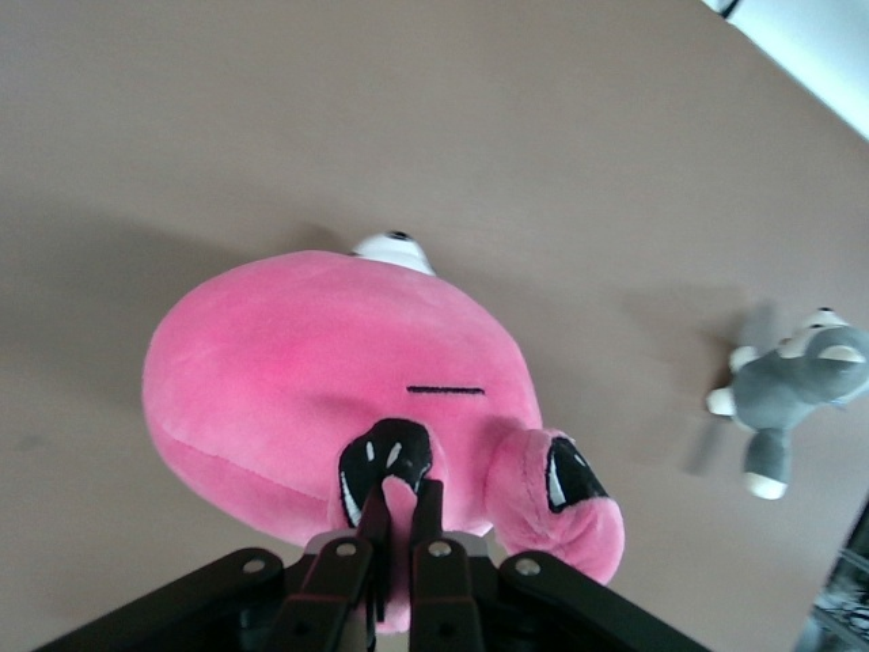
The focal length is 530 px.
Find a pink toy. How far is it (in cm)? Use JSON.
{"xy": [312, 376], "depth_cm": 19.2}
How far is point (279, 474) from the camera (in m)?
0.178
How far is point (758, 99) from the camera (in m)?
0.681
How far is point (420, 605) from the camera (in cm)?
9.2
